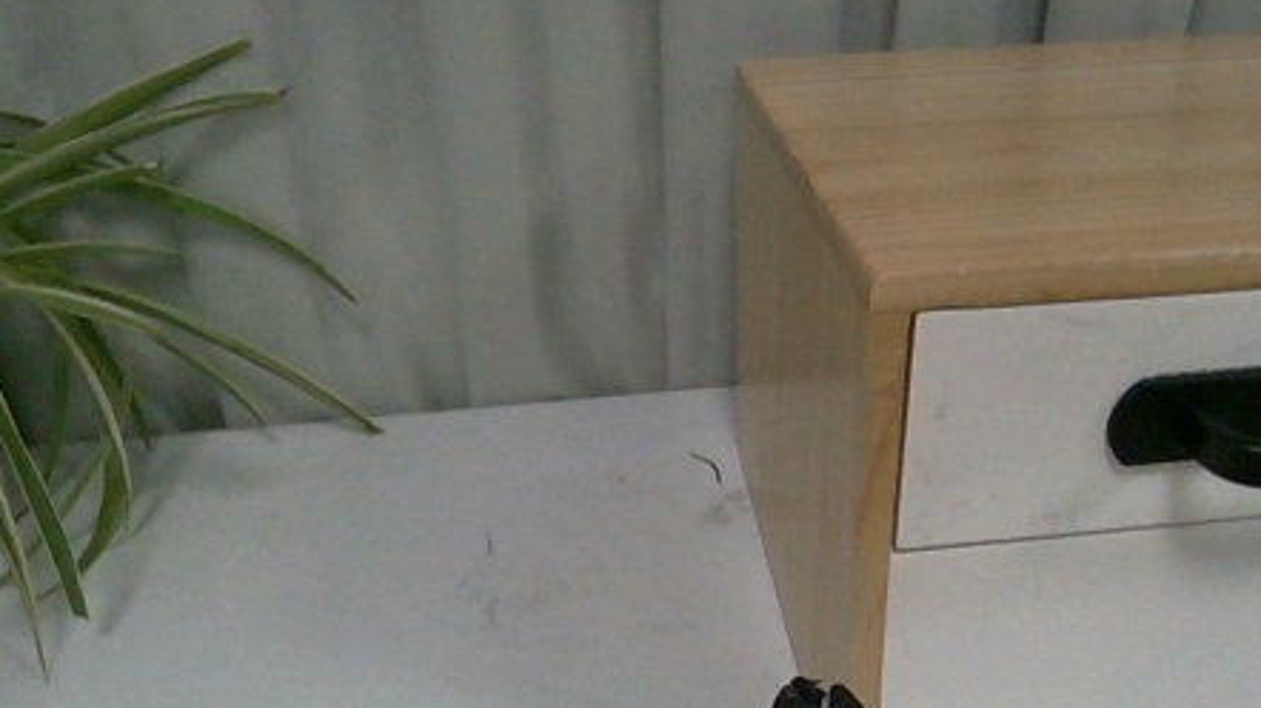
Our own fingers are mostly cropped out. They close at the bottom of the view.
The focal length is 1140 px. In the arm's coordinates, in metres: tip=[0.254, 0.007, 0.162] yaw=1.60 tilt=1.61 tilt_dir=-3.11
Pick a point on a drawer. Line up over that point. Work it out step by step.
Drawer: at (1025, 412)
Where the gripper would land: below the picture
Gap right in the picture ≈ 0.091 m
Gap up in the picture ≈ 0.209 m
Picture right, in the arm's axes = (cos(yaw), sin(yaw)) = (cos(1.60), sin(1.60)) = (-0.029, 1.000)
Picture up, in the arm's axes = (-sin(yaw), cos(yaw)) = (-1.000, -0.029)
Move = gap right · picture right + gap up · picture up = 0.091 · (-0.029, 1.000) + 0.209 · (-1.000, -0.029) = (-0.212, 0.085) m
Goal = tip + move = (0.254, 0.007) + (-0.212, 0.085) = (0.042, 0.092) m
Length of the move = √((-0.212)² + 0.085²) = 0.228 m
Lined up before the move (within 0.02 m)? 0.228 ≥ 0.02, so no
